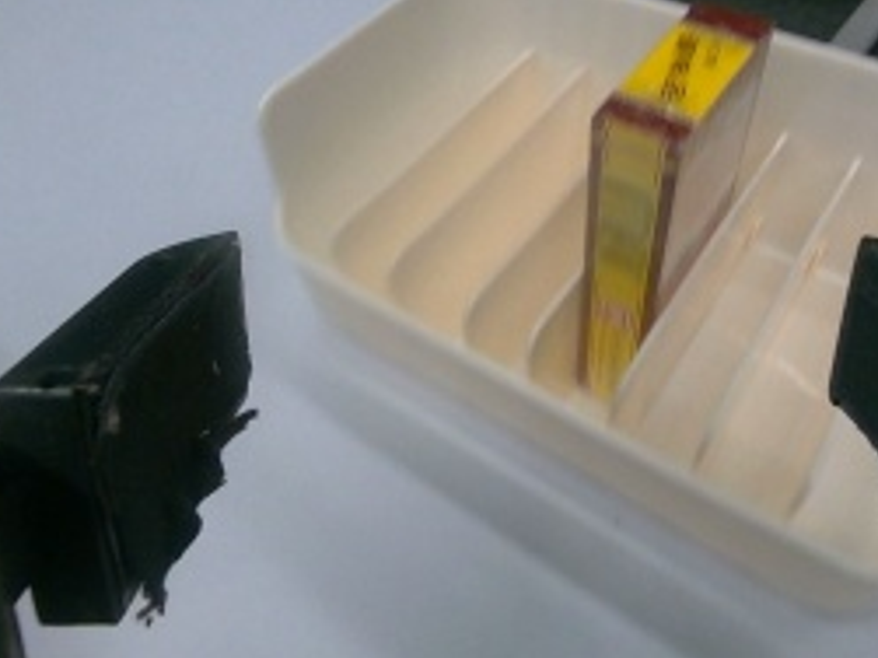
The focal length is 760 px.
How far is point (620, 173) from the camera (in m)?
0.19
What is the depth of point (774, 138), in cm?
27.2
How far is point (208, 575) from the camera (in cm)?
23.8
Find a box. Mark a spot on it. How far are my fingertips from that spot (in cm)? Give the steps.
Where the fingertips would meet: pixel (524, 288), depth: about 11.2 cm
Box: pixel (669, 134), depth: about 17.5 cm
Forward = object depth - fingertip depth = 17.5 - 11.2 = 6.3 cm
Right of the fingertips: about 3.9 cm
Down from the fingertips: about -3.2 cm
Straight-line distance = sqrt(forward^2 + right^2 + down^2) = sqrt(6.3^2 + 3.9^2 + (-3.2)^2) = 8.1 cm
